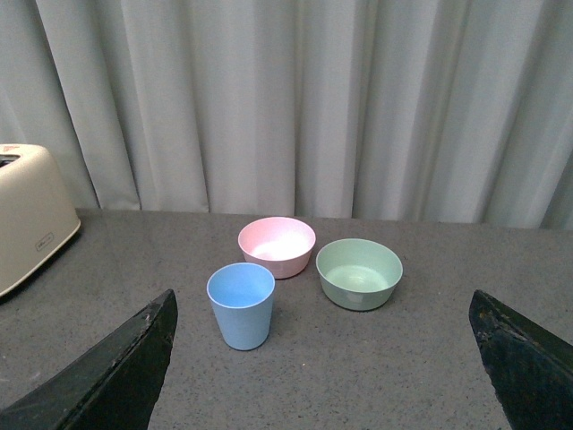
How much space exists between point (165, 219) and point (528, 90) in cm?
68.3

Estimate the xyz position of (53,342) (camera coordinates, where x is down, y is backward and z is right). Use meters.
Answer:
(0.154, -0.440, -0.292)

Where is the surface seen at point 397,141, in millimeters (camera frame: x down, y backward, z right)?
(-139, -633, 197)

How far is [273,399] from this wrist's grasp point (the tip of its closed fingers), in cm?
32.0

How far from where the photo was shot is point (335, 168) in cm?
65.3

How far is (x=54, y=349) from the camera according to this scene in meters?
0.431

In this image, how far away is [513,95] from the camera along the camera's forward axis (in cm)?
56.4

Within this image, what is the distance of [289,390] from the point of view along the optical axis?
1.250 feet

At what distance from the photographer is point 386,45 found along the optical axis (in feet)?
1.875

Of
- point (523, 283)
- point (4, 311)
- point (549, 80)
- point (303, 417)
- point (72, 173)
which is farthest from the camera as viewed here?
point (72, 173)

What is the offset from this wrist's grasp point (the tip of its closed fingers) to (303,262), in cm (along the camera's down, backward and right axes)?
(4.1, -43.0, 1.6)

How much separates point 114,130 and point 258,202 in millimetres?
288

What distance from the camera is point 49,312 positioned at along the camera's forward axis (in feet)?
1.594

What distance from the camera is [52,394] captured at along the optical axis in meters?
0.062

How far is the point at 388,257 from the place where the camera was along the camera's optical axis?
0.519 m

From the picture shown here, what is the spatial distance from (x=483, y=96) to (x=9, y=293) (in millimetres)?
799

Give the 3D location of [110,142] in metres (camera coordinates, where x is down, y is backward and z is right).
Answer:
(-0.137, -0.635, -0.316)

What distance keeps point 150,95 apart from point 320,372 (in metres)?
0.486

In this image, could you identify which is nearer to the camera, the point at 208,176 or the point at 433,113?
the point at 433,113

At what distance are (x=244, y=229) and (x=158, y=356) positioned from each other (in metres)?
0.487

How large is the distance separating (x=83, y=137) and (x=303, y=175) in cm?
40.0

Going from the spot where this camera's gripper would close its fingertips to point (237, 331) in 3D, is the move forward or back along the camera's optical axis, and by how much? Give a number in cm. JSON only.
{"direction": "forward", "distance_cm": 30.0}

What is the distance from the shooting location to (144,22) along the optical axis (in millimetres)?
518

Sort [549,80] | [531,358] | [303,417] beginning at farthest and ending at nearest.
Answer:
[549,80]
[303,417]
[531,358]

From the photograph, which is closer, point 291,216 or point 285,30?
point 285,30

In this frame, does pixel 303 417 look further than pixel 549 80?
No

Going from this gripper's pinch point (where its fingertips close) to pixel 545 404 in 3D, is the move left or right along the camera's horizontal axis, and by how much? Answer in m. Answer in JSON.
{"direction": "right", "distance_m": 0.046}
